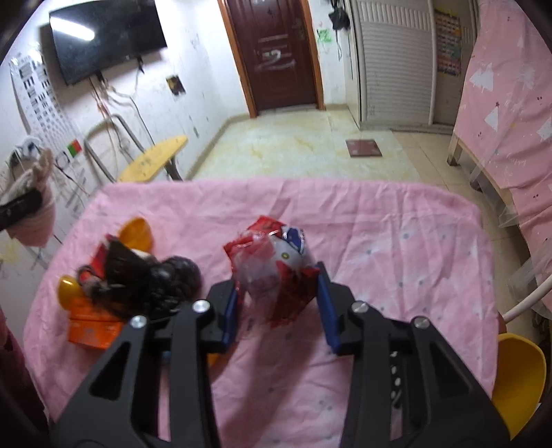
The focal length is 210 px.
Q1. Identify the one closer to the camera: pixel column 200, row 146 or pixel column 179, row 170.
A1. Pixel column 179, row 170.

Q2. Pixel column 293, row 87 or pixel column 324, row 277, farther from camera?
A2. Pixel column 293, row 87.

Q3. Depth reading at pixel column 99, row 199?
A3. Approximately 0.29 metres.

Q4. Give an estimate of the distance between pixel column 324, row 277 and pixel column 99, row 199.
A4. Approximately 0.41 metres.

Q5. Could you estimate how far pixel column 444, row 103 is from the camera?
A5. Approximately 1.35 metres.

Q6. Please tell me the depth of pixel column 365, row 131 as seen from the camera.
A6. Approximately 1.72 metres.

Q7. Roughly how far is pixel column 179, row 170 from pixel column 365, row 131 in the actual scene?
A7. Approximately 1.63 metres.

